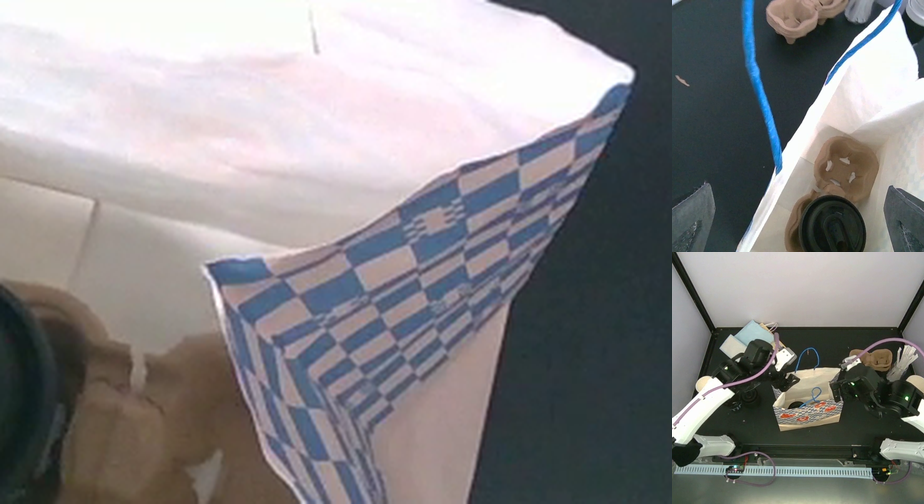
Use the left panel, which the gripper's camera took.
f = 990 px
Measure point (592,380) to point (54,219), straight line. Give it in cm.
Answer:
24.6 cm
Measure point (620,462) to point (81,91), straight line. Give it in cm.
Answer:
26.5 cm
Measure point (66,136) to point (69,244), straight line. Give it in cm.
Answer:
15.0 cm
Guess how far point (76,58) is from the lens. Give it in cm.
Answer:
24.5 cm
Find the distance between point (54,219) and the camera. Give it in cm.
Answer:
44.7 cm
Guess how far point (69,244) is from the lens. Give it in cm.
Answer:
44.5 cm
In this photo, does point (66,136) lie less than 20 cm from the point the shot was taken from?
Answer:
no
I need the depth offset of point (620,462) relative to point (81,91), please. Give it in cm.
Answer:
13.9 cm
